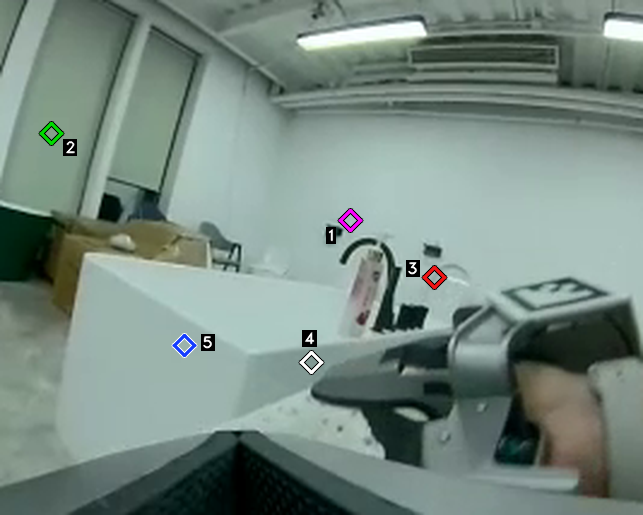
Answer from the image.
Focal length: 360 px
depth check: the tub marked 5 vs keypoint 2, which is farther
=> Keypoint 2.
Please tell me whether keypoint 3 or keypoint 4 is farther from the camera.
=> Keypoint 3.
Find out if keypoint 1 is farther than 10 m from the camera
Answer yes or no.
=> No.
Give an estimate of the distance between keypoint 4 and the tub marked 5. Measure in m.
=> 0.25 m.
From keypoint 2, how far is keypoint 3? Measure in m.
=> 3.87 m.
